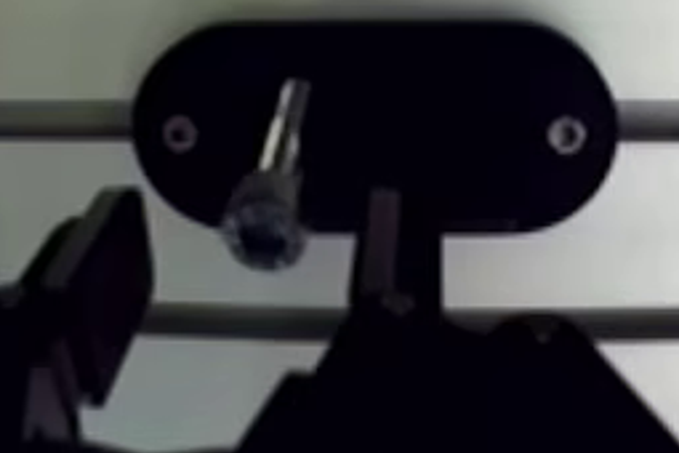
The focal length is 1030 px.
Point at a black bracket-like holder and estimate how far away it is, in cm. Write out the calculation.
Location: (459, 105)
Endpoints: (134, 127), (616, 127)
Size in pixels = 616 - 134 = 482 px
True size ≈ 10.3 cm
Depth = focal length · true size / size in pixels = 1030 · 10.3 / 482 = 22.0 cm
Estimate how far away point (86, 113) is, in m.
0.231
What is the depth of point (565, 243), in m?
0.231
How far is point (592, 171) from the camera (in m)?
0.213
